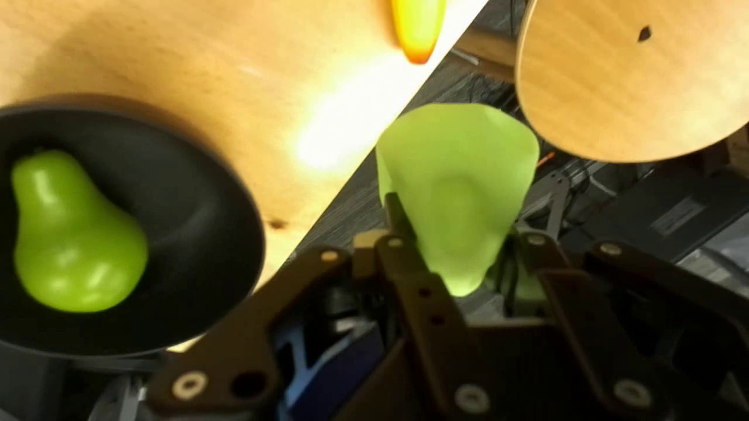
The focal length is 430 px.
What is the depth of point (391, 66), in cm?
28.3
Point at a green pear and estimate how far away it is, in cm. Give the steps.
Pixel: (79, 251)
Endpoints: (78, 163), (83, 313)
Size in pixels = √((83 − 78)² + (313 − 163)²) = 150 px
True size ≈ 8.8 cm
Distance = focal length × true size ÷ size in pixels = 430 × 8.8 ÷ 150 = 25.2 cm
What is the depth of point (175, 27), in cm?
23.7
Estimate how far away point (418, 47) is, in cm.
25.7
